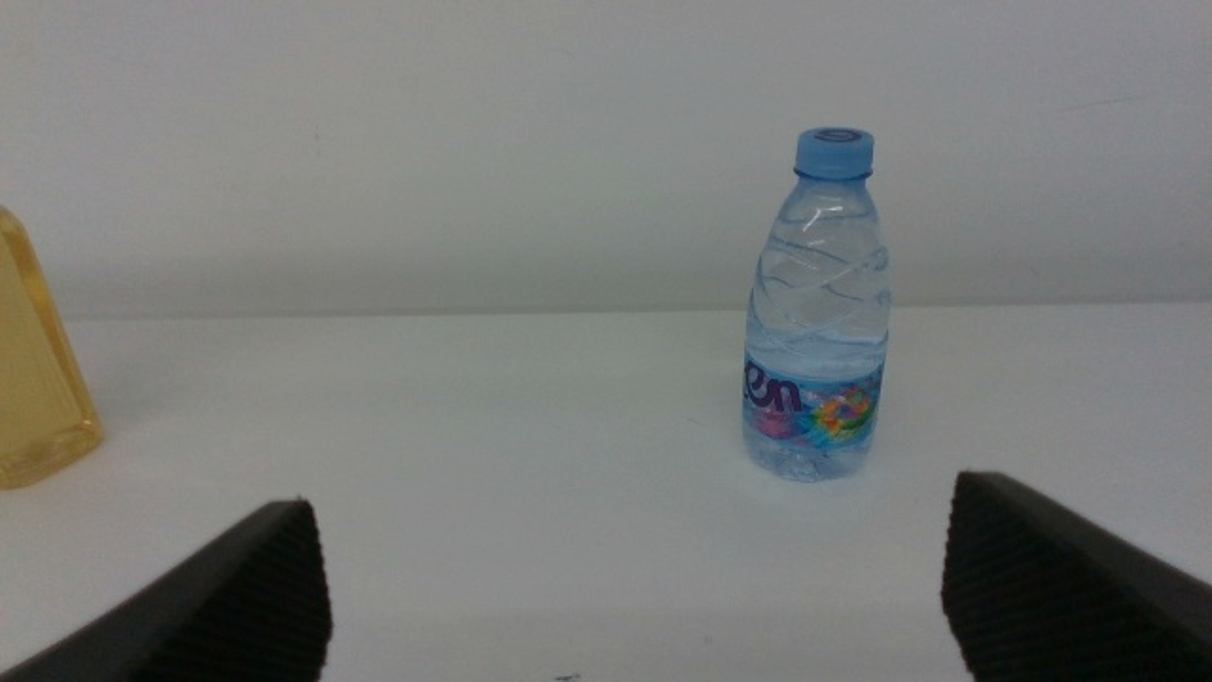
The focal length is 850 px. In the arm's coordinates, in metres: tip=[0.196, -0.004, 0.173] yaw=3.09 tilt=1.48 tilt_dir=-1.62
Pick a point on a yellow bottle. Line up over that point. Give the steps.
Yellow bottle: pixel (38, 360)
Where the gripper would land: below the picture
Gap right in the picture ~ -0.300 m
Gap up in the picture ~ 0.299 m
Picture right, in the arm's axes = (cos(yaw), sin(yaw)) = (cos(3.09), sin(3.09)) = (-0.999, 0.052)
Picture up, in the arm's axes = (-sin(yaw), cos(yaw)) = (-0.052, -0.999)
Move = gap right * picture right + gap up * picture up = -0.300 * (-0.999, 0.052) + 0.299 * (-0.052, -0.999) = (0.284, -0.314) m
New position = tip + move = (0.196, -0.004) + (0.284, -0.314) = (0.480, -0.318) m
Distance to move = sqrt(0.284**2 + (-0.314)**2) = 0.423 m
Already lined up (within 0.02 m)? 0.423 >= 0.02, so no
